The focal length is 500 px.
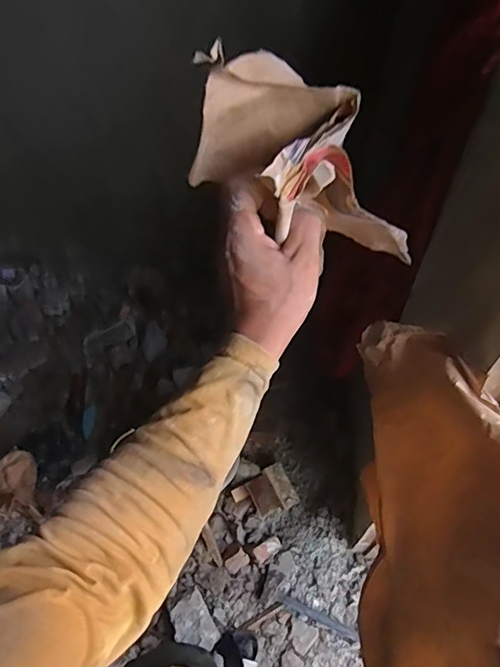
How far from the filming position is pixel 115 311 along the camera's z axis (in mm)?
1691

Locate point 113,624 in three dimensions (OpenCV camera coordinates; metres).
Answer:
(-0.089, 0.189, 0.308)

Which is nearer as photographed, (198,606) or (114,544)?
(114,544)

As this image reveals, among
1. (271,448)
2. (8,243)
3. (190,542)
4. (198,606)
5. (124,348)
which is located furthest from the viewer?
(8,243)

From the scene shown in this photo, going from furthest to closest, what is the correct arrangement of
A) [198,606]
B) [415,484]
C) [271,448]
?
[271,448] → [198,606] → [415,484]

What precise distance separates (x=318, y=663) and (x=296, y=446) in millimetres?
548

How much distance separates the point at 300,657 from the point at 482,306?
1.02 m

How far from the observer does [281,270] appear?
1.116ft

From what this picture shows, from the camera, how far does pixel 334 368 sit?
4.490ft

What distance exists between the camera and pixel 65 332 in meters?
1.70

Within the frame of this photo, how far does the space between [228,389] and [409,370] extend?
0.28m

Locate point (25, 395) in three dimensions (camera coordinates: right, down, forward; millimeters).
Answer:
(-715, 202, 1604)

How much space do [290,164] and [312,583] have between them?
3.794 feet

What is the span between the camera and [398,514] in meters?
0.52

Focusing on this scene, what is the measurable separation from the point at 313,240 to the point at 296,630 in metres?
1.12

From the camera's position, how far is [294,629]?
1143 mm

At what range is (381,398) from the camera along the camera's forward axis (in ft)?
1.91

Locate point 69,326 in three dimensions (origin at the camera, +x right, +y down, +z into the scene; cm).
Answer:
(-60.9, -1.8, 172.2)

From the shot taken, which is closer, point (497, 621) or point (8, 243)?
point (497, 621)

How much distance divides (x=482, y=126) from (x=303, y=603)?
1091 millimetres

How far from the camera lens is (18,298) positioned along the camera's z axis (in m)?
1.79

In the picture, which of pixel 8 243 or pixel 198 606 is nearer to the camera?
pixel 198 606

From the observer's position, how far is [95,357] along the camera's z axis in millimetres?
1618
